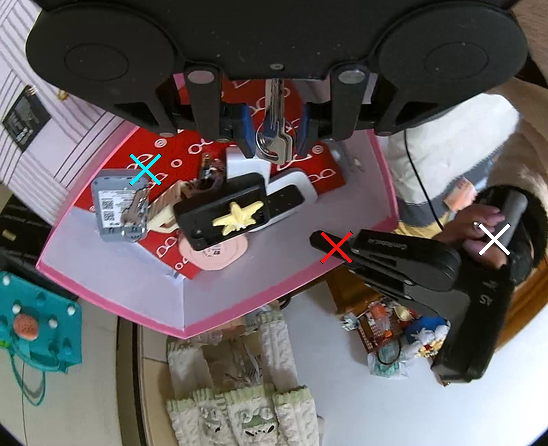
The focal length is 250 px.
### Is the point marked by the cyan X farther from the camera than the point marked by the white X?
Yes

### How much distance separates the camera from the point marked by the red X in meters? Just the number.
0.235

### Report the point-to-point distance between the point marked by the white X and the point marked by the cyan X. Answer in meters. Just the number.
0.320

